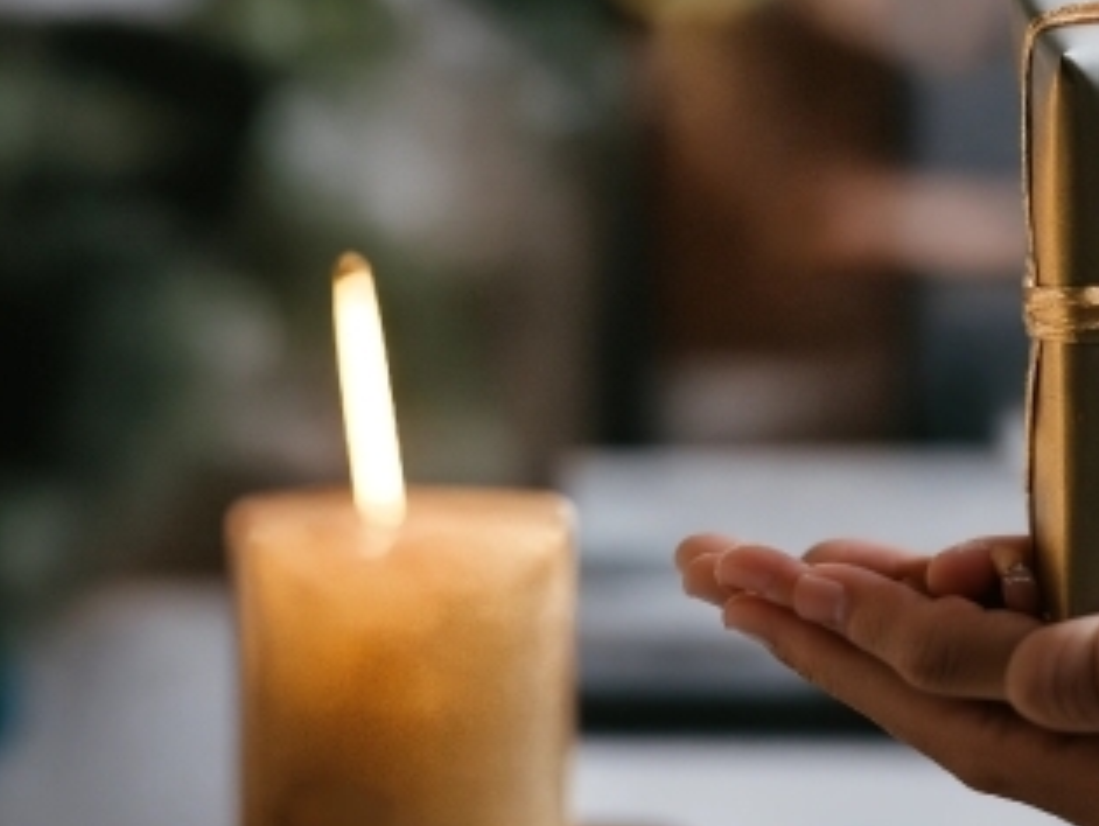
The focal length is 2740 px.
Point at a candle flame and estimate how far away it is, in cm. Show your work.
Position in the image: (365, 393)
Opposite edges: (348, 253), (383, 526)
Apparent size = sqrt((383 - 348)^2 + (526 - 253)^2) = 275 px
Actual size ≈ 4.9 cm
Depth = focal length * actual size / apparent size = 2740 * 4.9 / 275 = 48.8 cm
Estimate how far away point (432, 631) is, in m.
0.475
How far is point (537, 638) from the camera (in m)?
0.487
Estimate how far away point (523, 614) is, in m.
0.484
